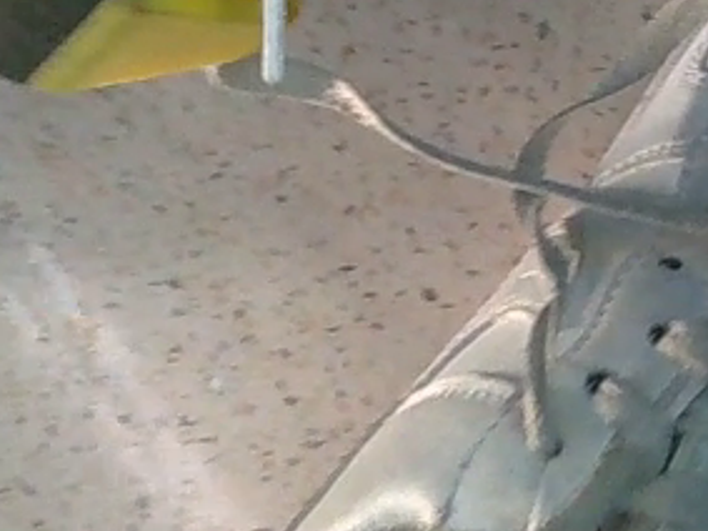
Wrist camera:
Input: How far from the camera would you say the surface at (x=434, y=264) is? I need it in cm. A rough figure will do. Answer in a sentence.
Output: From where the picture was taken, the surface at (x=434, y=264) is about 26 centimetres away.
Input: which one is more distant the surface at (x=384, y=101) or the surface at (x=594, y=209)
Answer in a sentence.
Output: Measured from the camera, the farther of the surface at (x=384, y=101) and the surface at (x=594, y=209) is the surface at (x=384, y=101).
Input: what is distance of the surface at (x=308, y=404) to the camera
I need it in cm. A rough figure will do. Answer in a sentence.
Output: The z-distance from the camera to the surface at (x=308, y=404) is 26 centimetres.
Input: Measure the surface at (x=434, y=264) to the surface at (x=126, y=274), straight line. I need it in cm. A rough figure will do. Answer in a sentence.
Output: The vector from the surface at (x=434, y=264) to the surface at (x=126, y=274) has a length of 9 centimetres.
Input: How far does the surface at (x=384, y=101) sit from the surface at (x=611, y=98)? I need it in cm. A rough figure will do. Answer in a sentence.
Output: The actual distance between the surface at (x=611, y=98) and the surface at (x=384, y=101) is close to 6 centimetres.
